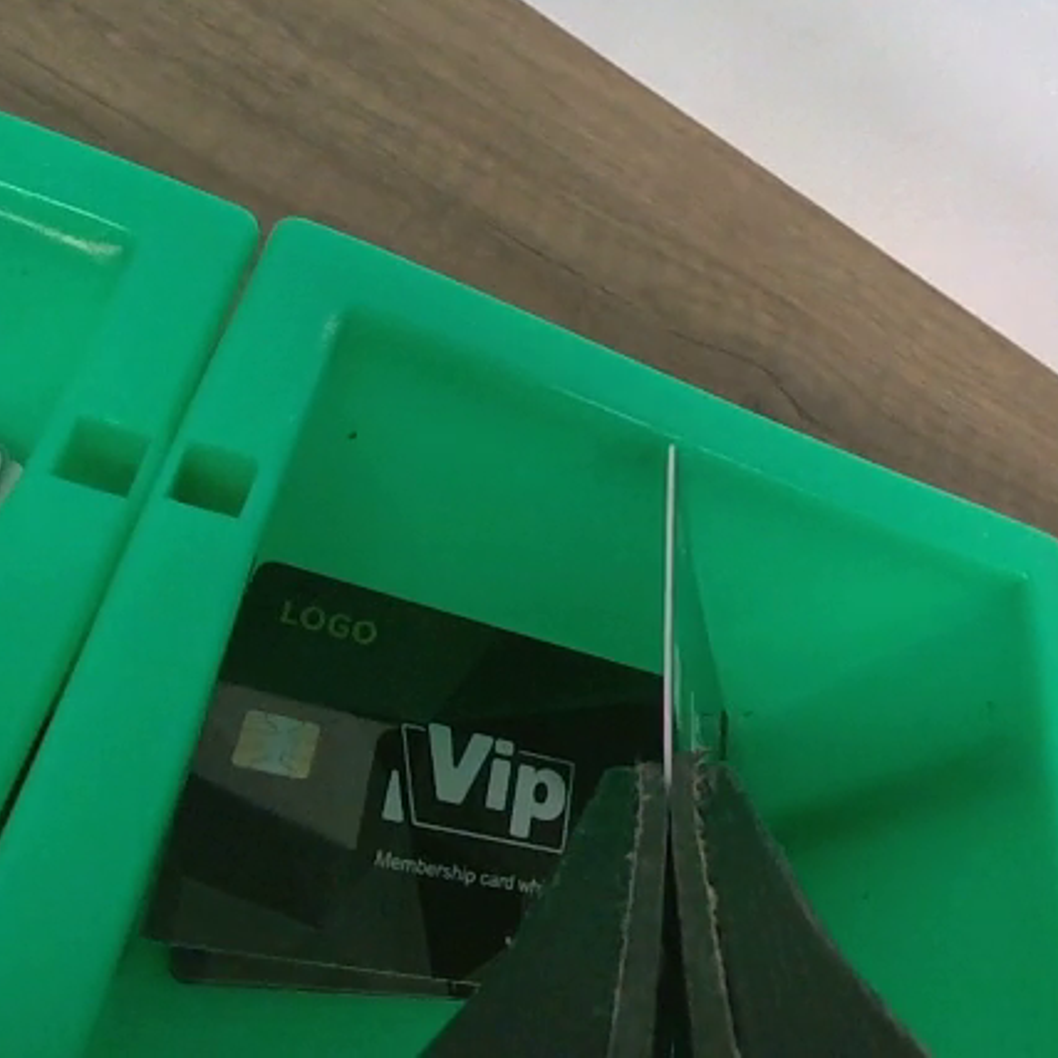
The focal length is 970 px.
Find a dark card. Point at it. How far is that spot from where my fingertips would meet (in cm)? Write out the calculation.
Where the fingertips would meet: at (670, 825), depth ≈ 9.5 cm
Dark card: at (397, 766), depth ≈ 14.7 cm
Forward = object depth − fingertip depth = 14.7 − 9.5 = 5.2 cm
Right of the fingertips ≈ -4.1 cm
Down from the fingertips ≈ 1.0 cm
Total distance = √(forward² + right² + down²) = √(5.2² + (-4.1)² + 1.0²) = 6.7 cm
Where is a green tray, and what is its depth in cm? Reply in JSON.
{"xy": [45, 283], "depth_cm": 10.6}
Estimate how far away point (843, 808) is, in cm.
15.8
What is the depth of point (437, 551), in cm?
14.6
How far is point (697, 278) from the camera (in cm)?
26.2
